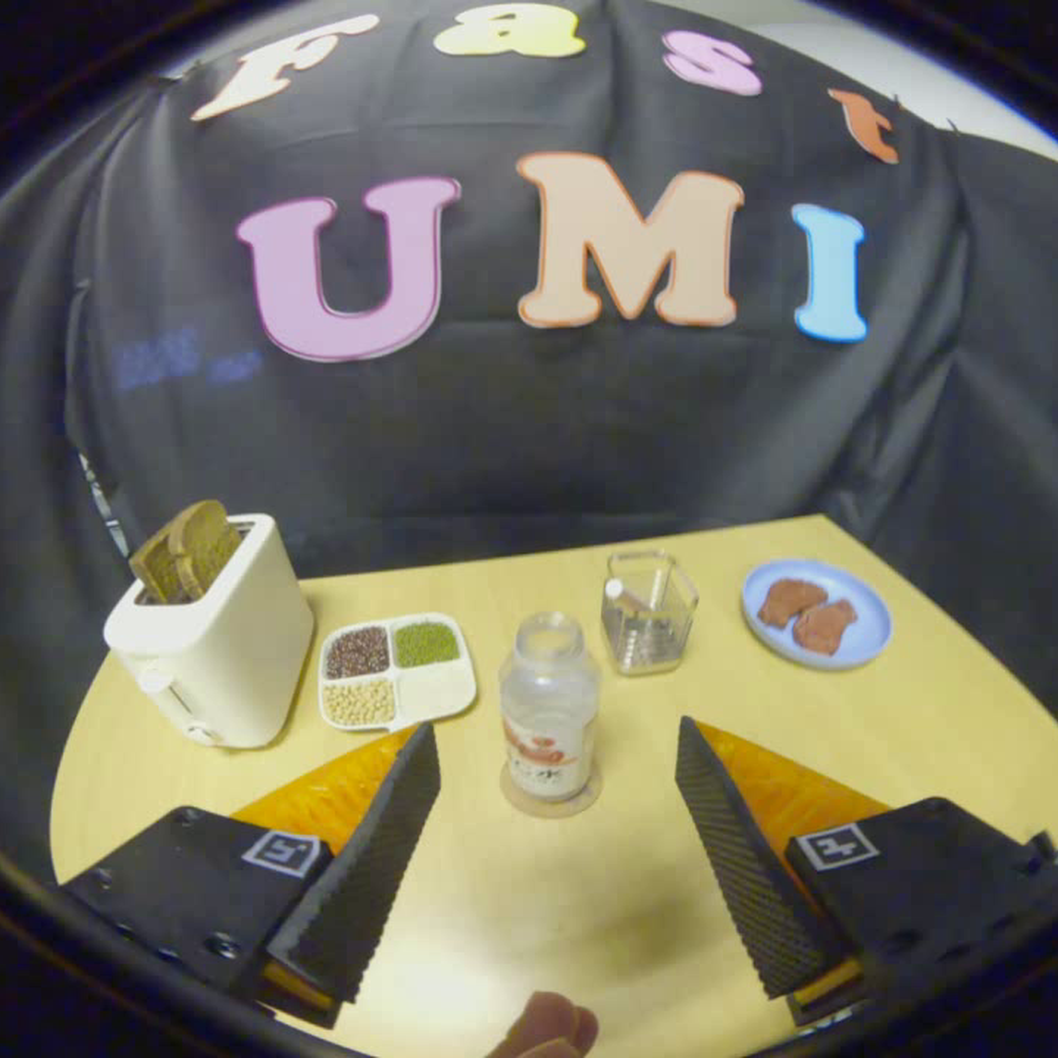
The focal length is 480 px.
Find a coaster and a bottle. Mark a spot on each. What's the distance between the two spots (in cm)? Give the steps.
Coaster: pixel (548, 807), depth: about 32.6 cm
Bottle: pixel (548, 726), depth: about 26.2 cm
Gap across the image: about 11.4 cm
Depth gap = 32.6 - 26.2 = 6.4 cm
Total distance = sqrt(gap across the image^2 + depth gap^2) = sqrt(11.4^2 + 6.4^2) = 13.1 cm
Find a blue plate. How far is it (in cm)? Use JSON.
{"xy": [867, 612], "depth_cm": 52.4}
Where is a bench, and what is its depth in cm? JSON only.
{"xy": [941, 720], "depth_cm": 37.5}
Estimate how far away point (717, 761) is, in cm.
11.1
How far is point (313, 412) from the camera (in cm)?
57.9
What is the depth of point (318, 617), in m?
0.521
